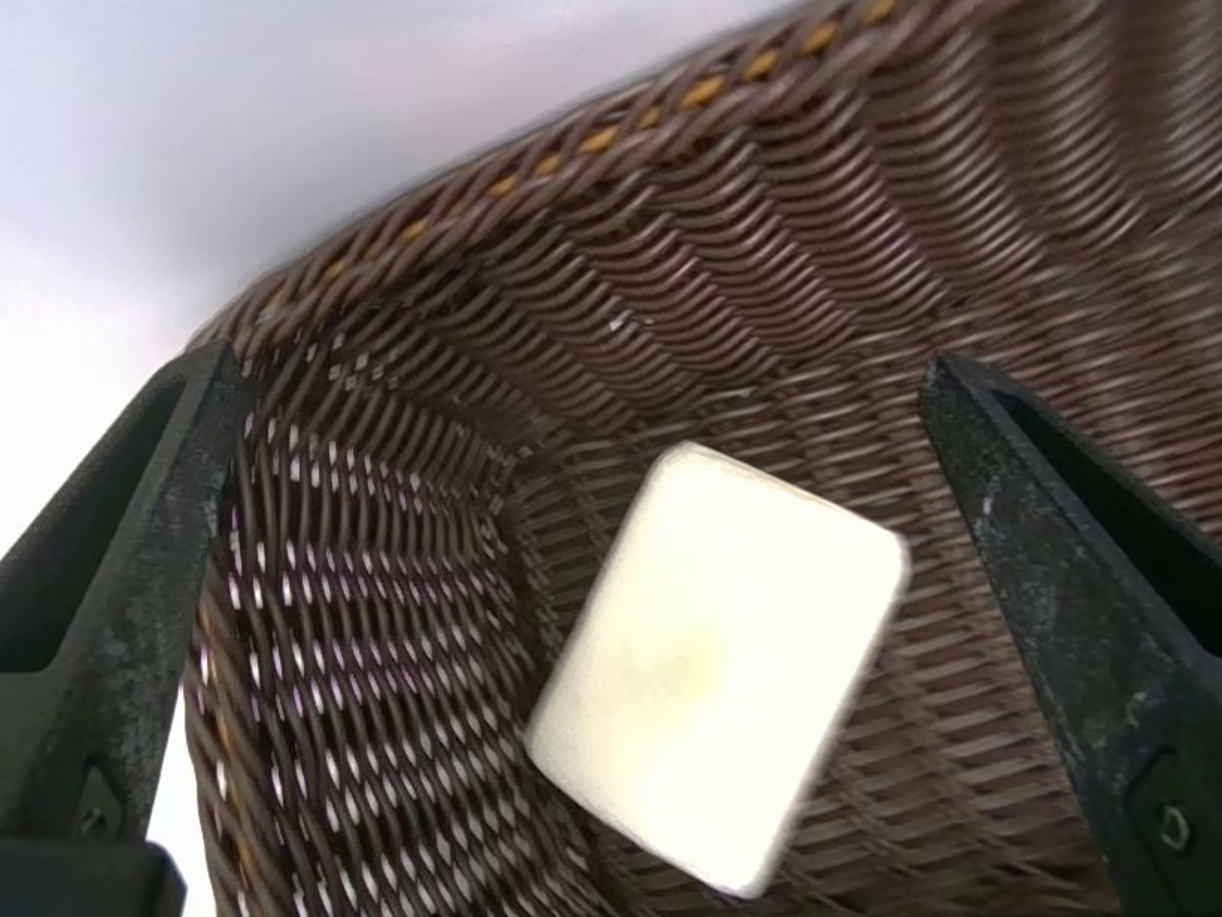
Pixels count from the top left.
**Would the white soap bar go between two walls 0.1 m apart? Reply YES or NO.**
YES

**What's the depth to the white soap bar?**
0.207 m

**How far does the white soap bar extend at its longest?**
0.085 m

